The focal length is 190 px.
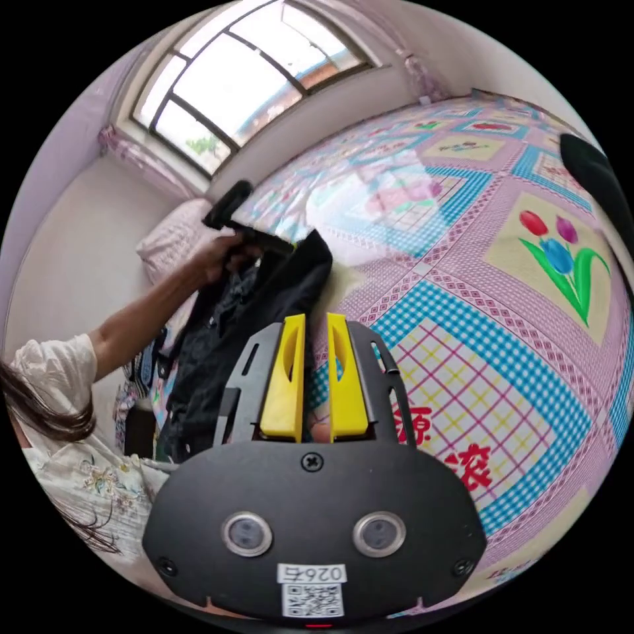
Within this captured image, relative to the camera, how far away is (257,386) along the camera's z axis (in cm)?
7.5

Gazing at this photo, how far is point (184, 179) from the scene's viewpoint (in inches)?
59.61

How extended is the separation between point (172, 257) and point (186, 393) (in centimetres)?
194.5

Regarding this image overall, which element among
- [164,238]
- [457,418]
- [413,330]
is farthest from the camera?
[164,238]

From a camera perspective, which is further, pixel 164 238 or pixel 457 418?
pixel 164 238

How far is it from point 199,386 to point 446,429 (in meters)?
0.44

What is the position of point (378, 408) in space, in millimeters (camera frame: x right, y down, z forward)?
(24, 33, 66)

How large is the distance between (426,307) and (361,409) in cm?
17.5

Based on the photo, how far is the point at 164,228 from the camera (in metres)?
1.50

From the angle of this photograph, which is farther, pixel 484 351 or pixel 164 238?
pixel 164 238

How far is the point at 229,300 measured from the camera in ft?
1.60

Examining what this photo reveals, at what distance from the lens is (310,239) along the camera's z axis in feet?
0.93

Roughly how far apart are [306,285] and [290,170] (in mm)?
1345

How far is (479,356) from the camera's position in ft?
0.45

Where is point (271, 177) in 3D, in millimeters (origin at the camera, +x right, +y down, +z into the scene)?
(-421, -1340, 1398)

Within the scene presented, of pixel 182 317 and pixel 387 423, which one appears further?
pixel 182 317

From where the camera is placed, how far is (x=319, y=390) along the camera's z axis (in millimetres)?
223

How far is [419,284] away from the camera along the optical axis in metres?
0.21

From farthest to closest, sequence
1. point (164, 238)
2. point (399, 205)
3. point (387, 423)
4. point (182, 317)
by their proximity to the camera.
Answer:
point (164, 238) > point (182, 317) > point (399, 205) > point (387, 423)

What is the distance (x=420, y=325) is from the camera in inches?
7.47

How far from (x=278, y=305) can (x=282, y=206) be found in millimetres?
586

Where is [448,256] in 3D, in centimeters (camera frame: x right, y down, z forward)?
(17.1, -8.8, 20.1)

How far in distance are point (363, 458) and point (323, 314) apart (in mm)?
240
